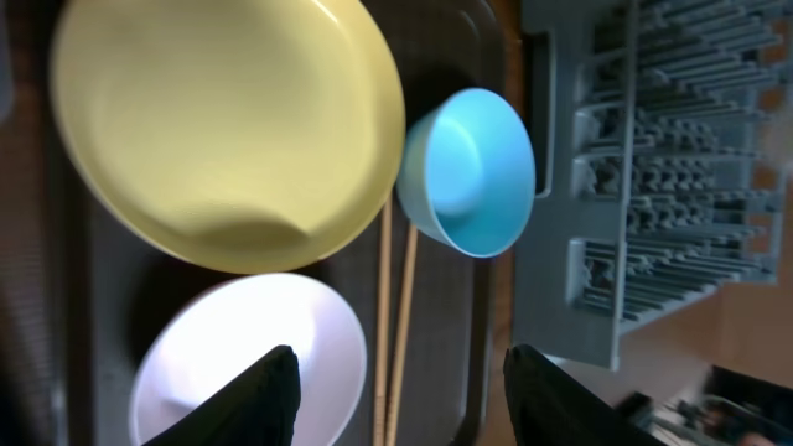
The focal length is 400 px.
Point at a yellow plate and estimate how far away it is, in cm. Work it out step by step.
Pixel: (229, 105)
Edge pixels: (65, 136), (403, 136)
Size in the image = 403 - 65 = 338 px
Physical size ~ 18.2 cm
Distance = focal length * physical size / size in the image = 400 * 18.2 / 338 = 21.5 cm
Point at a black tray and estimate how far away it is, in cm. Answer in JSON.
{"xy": [122, 285], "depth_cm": 20.9}
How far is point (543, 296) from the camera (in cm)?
37.6
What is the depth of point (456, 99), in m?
0.281
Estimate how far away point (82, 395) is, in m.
0.203
